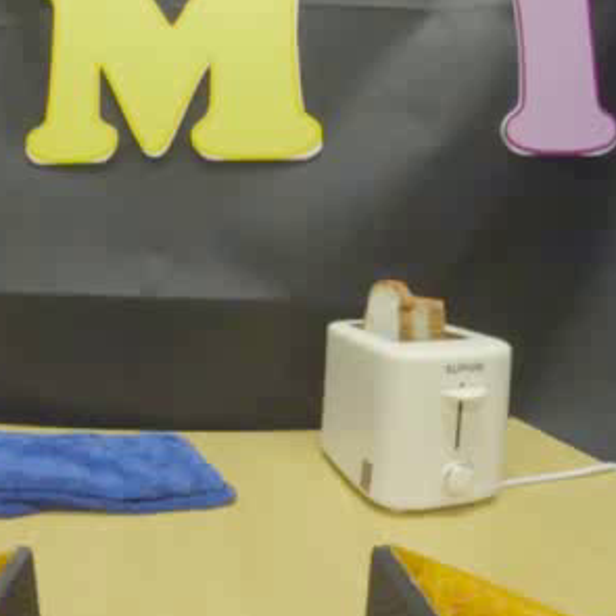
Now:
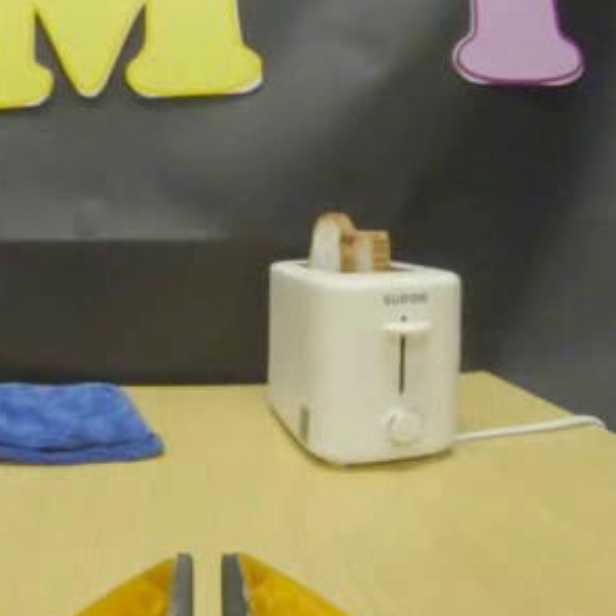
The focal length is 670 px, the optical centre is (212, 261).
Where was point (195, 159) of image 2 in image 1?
[256, 222]
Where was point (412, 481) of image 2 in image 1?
[463, 525]
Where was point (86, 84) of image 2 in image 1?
[151, 144]
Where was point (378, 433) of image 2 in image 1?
[436, 484]
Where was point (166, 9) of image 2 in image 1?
[230, 72]
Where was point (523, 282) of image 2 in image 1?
[554, 338]
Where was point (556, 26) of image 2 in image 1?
[596, 98]
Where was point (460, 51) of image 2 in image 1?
[508, 123]
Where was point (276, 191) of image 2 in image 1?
[333, 253]
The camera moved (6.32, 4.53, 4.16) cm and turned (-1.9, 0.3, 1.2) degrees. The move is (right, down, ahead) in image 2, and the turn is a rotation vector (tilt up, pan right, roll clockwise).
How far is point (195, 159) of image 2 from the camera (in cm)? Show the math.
Same point in image 1: (256, 222)
Lens distortion: too large to triangulate
Depth: about 72.5 cm
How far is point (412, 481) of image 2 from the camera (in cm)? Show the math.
Same point in image 1: (463, 525)
Lens distortion: too large to triangulate
Depth: about 45.6 cm
